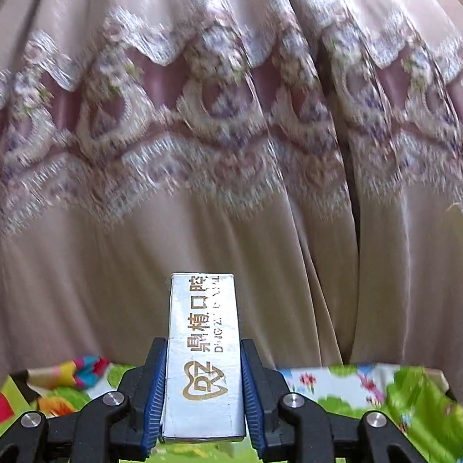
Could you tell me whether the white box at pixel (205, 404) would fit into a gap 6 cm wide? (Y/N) Y
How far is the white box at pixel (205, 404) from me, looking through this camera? around 9.8 cm
